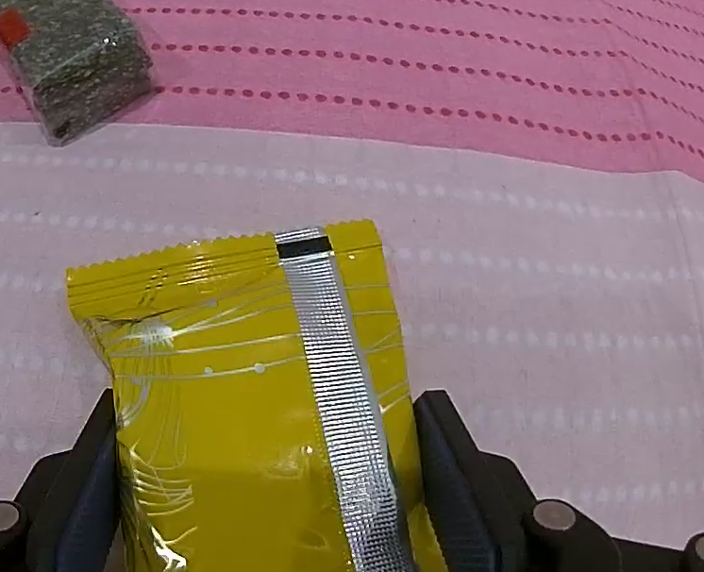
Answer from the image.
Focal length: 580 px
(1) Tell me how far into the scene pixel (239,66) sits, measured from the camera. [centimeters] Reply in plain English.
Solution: Pixel (239,66) is at a depth of 16.9 cm.
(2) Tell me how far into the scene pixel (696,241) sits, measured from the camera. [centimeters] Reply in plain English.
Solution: Pixel (696,241) is at a depth of 16.2 cm.
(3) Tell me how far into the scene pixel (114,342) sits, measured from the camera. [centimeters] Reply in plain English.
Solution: Pixel (114,342) is at a depth of 11.1 cm.
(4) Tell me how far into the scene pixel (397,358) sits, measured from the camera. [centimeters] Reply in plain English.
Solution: Pixel (397,358) is at a depth of 11.8 cm.
